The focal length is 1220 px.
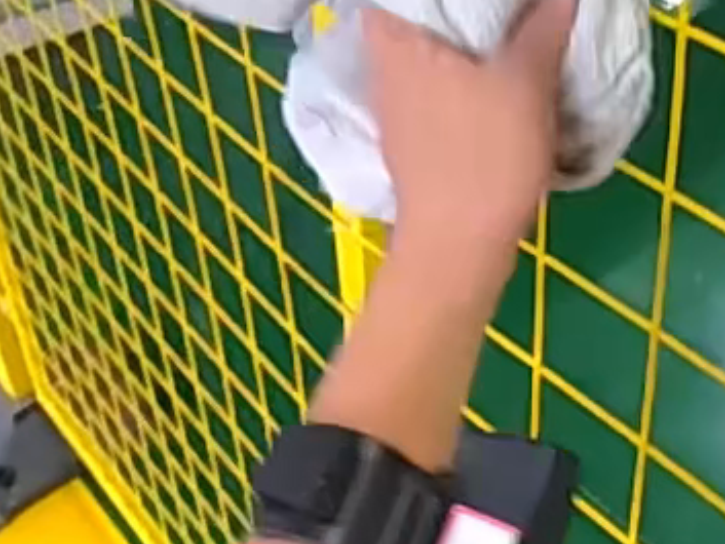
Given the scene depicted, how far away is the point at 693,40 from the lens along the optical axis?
40.9 centimetres

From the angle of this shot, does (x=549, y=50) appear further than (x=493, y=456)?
Yes

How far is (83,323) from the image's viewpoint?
4.607 feet

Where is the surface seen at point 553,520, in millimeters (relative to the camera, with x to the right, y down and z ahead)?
(53, 69, 342)

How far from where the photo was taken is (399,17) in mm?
408

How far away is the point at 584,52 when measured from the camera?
16.06 inches

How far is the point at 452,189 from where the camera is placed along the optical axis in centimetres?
38.8

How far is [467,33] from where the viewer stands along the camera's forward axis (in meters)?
0.400

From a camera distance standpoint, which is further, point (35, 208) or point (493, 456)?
point (35, 208)

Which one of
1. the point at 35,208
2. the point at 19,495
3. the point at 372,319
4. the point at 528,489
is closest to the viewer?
the point at 528,489

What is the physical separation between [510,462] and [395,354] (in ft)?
0.182

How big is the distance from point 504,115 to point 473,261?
0.048 m

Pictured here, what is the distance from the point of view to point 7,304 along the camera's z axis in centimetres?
172.6

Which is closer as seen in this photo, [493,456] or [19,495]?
[493,456]

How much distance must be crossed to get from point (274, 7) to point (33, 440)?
1511 millimetres

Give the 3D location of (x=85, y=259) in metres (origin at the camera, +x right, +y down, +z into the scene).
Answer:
(-0.282, -0.014, 1.274)

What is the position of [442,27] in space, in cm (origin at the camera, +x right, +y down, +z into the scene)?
(2.7, -8.2, 40.4)

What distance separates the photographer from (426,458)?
37.2 cm

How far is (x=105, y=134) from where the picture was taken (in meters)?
1.033

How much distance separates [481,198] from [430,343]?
49 millimetres

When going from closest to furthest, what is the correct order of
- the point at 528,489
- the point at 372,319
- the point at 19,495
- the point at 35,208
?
1. the point at 528,489
2. the point at 372,319
3. the point at 35,208
4. the point at 19,495

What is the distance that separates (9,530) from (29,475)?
0.268 ft

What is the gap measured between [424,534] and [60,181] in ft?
3.068
